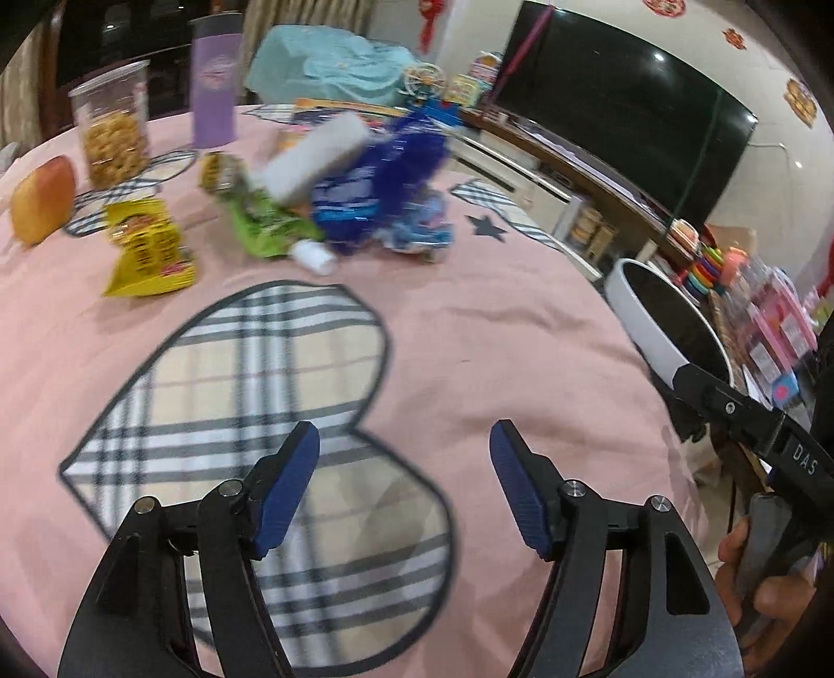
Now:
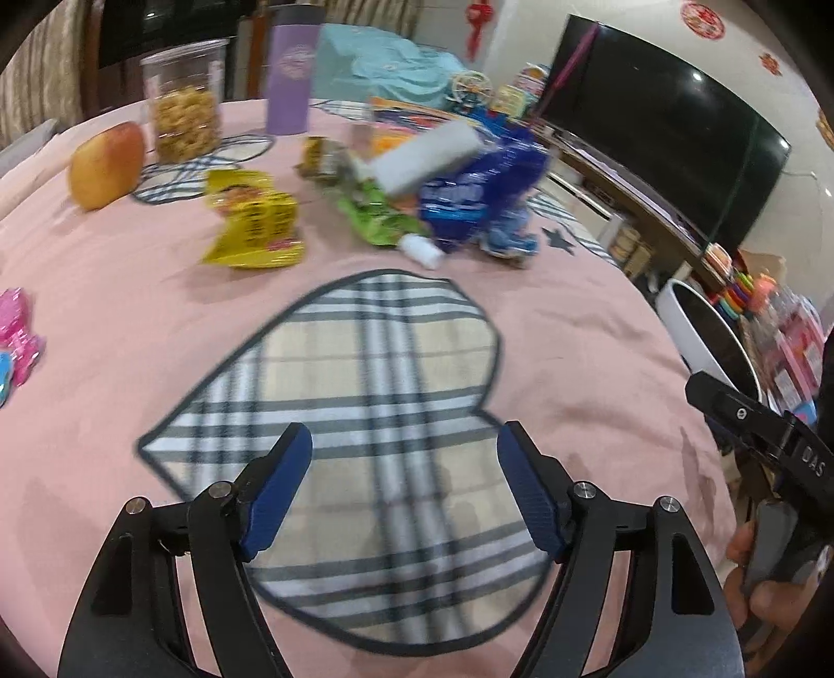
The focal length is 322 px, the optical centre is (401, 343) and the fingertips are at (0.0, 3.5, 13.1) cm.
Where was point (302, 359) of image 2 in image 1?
[184, 383]
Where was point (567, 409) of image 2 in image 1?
[469, 419]
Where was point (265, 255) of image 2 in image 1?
[160, 281]
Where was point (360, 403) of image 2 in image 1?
[233, 425]
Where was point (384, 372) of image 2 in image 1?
[258, 391]
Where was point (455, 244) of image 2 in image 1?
[352, 245]
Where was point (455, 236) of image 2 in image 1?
[347, 237]
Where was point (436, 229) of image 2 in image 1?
[327, 232]
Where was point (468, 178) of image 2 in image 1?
[358, 173]
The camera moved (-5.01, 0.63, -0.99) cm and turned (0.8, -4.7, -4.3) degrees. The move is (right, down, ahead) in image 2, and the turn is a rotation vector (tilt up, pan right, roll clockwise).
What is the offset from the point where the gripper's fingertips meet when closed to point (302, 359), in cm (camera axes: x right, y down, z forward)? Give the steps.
In image 1: (184, 383)
Lens distortion: too large to triangulate
Depth by eye: about 15.1 cm
Right of the camera: about -4.8 cm
Down from the camera: about 0.7 cm
Offset = (right, down, depth) - fingertips = (-4.8, 0.7, 15.1) - (0.0, 3.5, 13.1) = (-4.8, -2.8, 2.0) cm
Would closing now pinch that exact spot? no
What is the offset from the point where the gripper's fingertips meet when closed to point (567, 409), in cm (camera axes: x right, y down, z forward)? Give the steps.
In image 1: (469, 419)
Lens distortion: too large to triangulate
Depth by eye: about 16.4 cm
Right of the camera: about 9.5 cm
Down from the camera: about 3.8 cm
Offset = (right, down, depth) - fingertips = (9.5, 3.8, 16.4) - (0.0, 3.5, 13.1) = (9.5, 0.3, 3.3) cm
Would closing now pinch that exact spot? no
